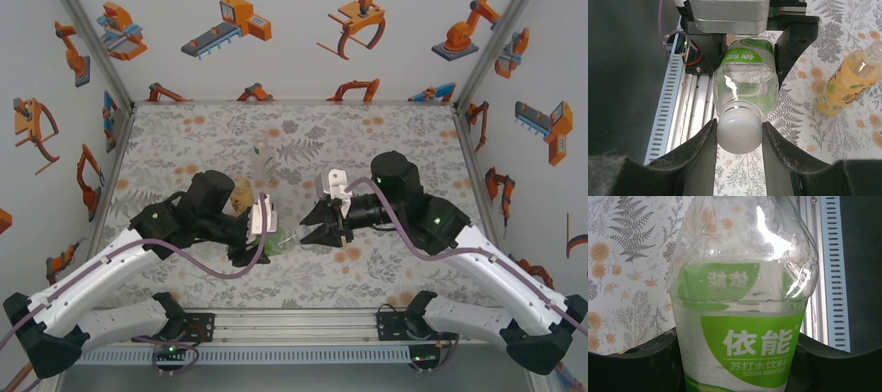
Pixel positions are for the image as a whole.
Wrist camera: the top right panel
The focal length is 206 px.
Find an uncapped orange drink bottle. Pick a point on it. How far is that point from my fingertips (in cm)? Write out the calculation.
Where the fingertips would meet: at (740, 125), depth ≈ 14.9 cm
Uncapped orange drink bottle: at (847, 85), depth ≈ 34.3 cm
Ahead = object depth - fingertip depth = 34.3 - 14.9 = 19.4 cm
Right of the fingertips ≈ 17.8 cm
Down from the fingertips ≈ -4.2 cm
Total distance = sqrt(ahead^2 + right^2 + down^2) = sqrt(19.4^2 + 17.8^2 + (-4.2)^2) = 26.7 cm
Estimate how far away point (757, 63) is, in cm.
18.0
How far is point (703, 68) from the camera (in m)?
0.515
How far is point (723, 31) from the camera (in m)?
0.124
